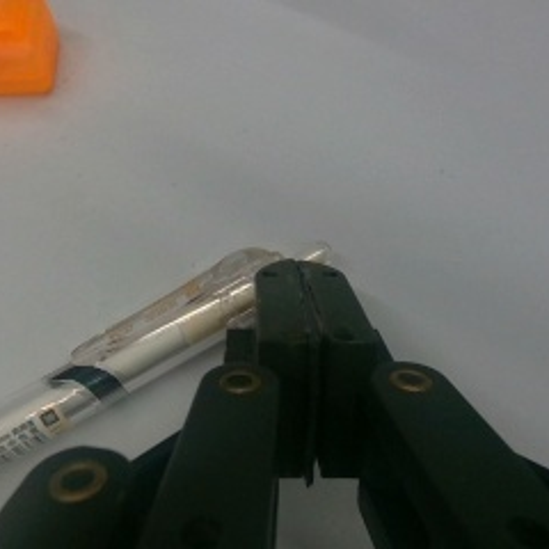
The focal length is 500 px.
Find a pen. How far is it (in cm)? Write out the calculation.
Position in the image: (136, 351)
Edge pixels: (19, 391), (48, 440)
Size in pixels = sqrt((48 - 19)^2 + (440 - 391)^2) = 57 px
Actual size: about 1.2 cm
Distance = focal length * actual size / size in pixels = 500 * 1.2 / 57 = 10.5 cm
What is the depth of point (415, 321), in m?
0.115
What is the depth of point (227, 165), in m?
0.131
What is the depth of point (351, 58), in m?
0.148
